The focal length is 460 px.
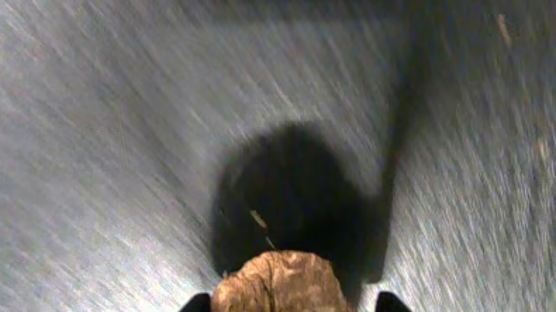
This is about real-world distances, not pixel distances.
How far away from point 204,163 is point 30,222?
0.126 feet

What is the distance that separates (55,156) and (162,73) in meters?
0.027

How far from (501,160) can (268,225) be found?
0.047 m

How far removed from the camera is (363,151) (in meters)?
0.082

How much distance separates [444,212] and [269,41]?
49 mm

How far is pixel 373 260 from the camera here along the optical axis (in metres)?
0.098

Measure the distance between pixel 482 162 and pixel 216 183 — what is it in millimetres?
50

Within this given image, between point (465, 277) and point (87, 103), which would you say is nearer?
point (87, 103)

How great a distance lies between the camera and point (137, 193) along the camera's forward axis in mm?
88

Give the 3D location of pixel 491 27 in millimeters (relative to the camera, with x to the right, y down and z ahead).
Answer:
(33, -20, 70)

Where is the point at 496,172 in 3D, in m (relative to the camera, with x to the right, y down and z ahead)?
(0.041, 0.003, 0.085)

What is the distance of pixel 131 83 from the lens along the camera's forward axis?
0.249 feet

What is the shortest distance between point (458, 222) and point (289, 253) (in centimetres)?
3.5

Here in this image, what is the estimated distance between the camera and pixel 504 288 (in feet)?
0.337

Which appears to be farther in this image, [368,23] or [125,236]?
[125,236]

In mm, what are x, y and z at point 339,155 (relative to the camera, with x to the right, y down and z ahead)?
(11, 0, 83)

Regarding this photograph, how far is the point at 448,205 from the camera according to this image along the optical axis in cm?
8.9

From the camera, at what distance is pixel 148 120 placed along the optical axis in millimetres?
80

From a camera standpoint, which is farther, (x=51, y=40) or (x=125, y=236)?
(x=125, y=236)

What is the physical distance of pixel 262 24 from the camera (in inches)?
2.76

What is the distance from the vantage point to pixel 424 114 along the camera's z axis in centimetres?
7.8
